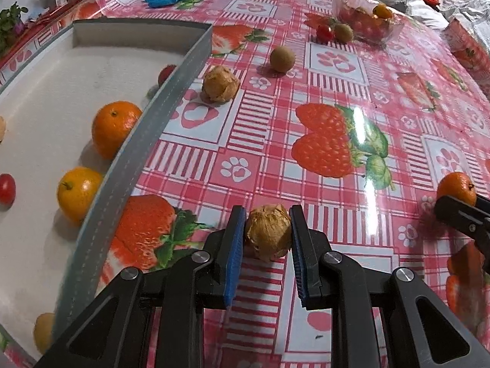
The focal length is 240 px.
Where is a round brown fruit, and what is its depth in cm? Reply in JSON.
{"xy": [283, 59], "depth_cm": 21.1}
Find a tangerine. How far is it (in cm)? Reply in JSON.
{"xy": [115, 129], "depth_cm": 11.8}
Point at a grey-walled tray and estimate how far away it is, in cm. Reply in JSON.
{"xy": [174, 97], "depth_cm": 16.5}
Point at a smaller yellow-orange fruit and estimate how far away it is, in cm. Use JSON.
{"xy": [79, 194], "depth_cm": 8.8}
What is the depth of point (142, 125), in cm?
12.5
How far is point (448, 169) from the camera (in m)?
0.185
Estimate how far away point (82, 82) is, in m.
0.175
